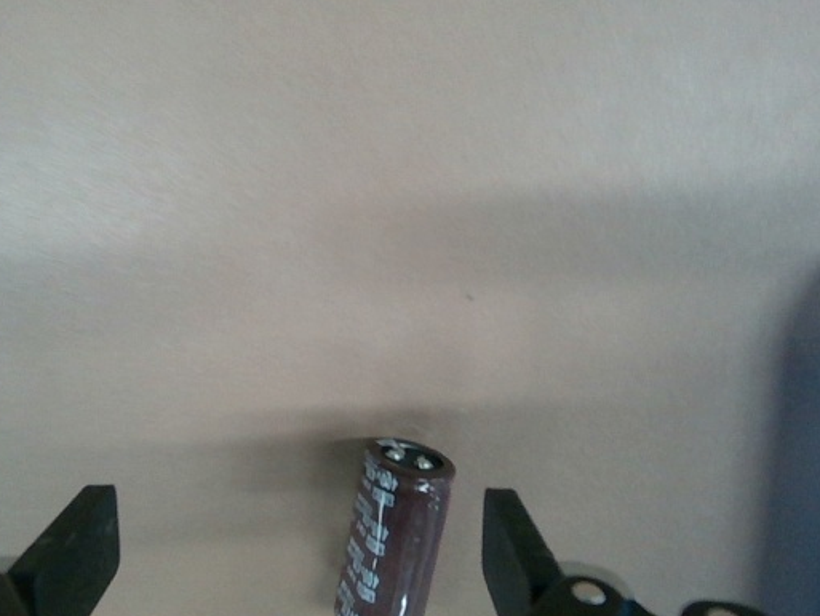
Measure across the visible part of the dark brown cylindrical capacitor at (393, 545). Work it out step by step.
Real size ≈ 2.9 cm
Edge pixels: (348, 536), (434, 554)
Apparent size = √((434 - 348)² + (554 - 536)²) = 88 px
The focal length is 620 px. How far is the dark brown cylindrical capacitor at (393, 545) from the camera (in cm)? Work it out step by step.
Depth = focal length · real size / apparent size = 620 · 2.9 / 88 = 20.4 cm
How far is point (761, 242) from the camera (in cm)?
20.7
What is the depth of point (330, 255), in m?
0.212
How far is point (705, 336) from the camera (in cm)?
21.2
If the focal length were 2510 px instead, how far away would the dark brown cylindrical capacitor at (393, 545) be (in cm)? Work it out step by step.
Depth = focal length · real size / apparent size = 2510 · 2.9 / 88 = 82.7 cm
